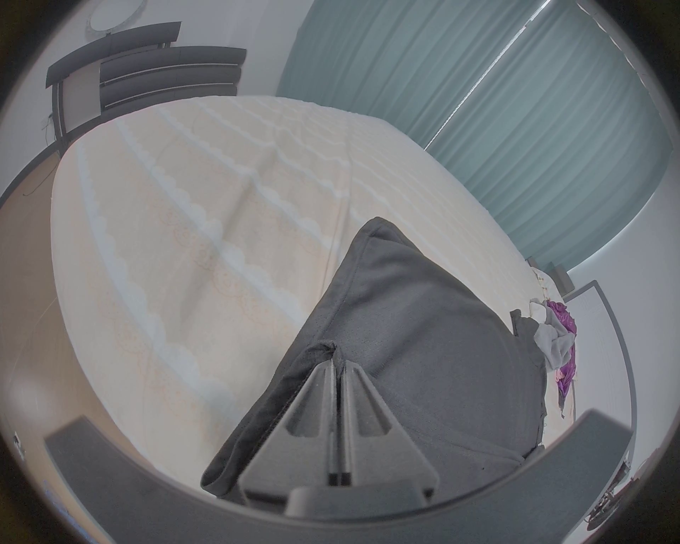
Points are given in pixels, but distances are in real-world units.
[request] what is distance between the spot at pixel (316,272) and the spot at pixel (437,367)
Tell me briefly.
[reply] roughly 0.150m
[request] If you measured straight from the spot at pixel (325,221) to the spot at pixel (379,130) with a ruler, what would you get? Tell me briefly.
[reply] I get 0.727m.
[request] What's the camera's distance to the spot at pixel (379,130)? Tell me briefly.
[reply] Close to 0.645m.
